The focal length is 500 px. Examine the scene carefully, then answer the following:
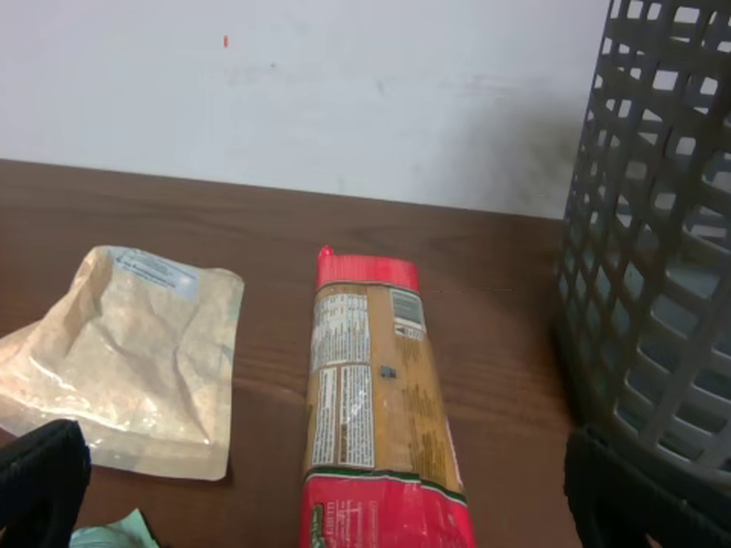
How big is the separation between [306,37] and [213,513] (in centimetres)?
47.9

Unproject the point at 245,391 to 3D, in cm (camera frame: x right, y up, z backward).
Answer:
(-8.1, -7.9, -32.7)

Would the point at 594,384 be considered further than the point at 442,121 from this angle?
No

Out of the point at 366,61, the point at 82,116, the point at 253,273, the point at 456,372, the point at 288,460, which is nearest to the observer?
the point at 288,460

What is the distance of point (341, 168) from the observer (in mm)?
608

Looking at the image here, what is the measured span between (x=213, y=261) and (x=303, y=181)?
0.652 feet

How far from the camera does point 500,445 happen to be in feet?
1.033

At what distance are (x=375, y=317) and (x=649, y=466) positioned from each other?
28.8 cm

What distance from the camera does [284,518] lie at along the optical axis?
255 mm

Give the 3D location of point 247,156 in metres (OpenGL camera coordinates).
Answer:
(-0.148, 0.147, -0.608)

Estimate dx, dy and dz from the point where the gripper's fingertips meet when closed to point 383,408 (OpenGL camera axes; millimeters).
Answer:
(18, -43, -190)

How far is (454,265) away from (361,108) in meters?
0.215

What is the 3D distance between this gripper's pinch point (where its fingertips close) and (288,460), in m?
0.208

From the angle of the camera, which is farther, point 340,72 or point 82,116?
point 82,116

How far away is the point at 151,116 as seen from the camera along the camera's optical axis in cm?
58.9

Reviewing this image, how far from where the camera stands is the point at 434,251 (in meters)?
0.523

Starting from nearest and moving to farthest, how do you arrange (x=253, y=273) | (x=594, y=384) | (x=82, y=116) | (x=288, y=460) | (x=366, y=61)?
(x=288, y=460), (x=594, y=384), (x=253, y=273), (x=366, y=61), (x=82, y=116)

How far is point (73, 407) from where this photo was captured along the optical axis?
0.261m

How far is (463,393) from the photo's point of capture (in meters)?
0.349

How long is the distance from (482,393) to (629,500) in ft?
0.926

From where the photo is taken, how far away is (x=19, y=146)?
621 millimetres

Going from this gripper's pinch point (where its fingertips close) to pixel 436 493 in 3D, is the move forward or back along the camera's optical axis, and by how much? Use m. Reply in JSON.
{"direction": "forward", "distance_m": 0.152}

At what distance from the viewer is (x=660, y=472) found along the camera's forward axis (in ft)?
0.240

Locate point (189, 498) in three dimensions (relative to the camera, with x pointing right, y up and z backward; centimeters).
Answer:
(-9.5, -12.1, -25.7)

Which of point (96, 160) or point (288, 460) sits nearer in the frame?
point (288, 460)

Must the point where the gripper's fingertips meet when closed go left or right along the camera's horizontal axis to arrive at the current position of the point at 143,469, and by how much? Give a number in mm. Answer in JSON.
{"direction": "left", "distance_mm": 110}

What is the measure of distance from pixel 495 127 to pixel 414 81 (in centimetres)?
10.5
